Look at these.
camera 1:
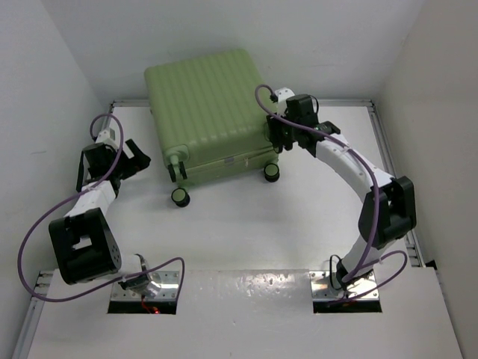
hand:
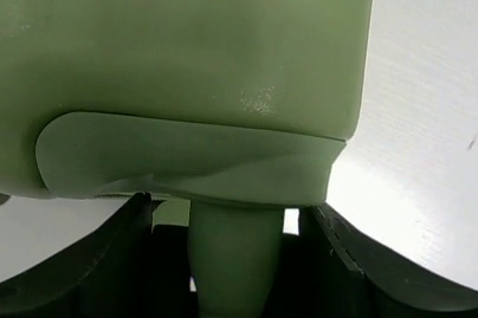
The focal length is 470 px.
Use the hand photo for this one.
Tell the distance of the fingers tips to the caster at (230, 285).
around 3.7 centimetres
